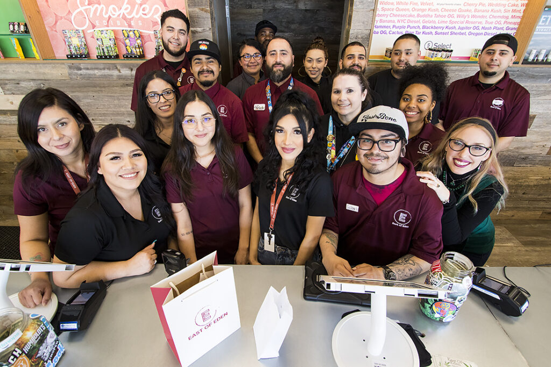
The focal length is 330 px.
The Euclidean distance from the white paper shopping bag located at (198, 307) to the red lanyard located at (276, 203) measures 65.3 cm.
The white paper shopping bag located at (198, 307) has a width of 24.1 cm.
A ruler laid along the card reader terminal located at (500, 294) would read about 19.8 cm.
Taking its longest dimension, the glass jar with sticker located at (450, 281) measures about 20.6 cm.
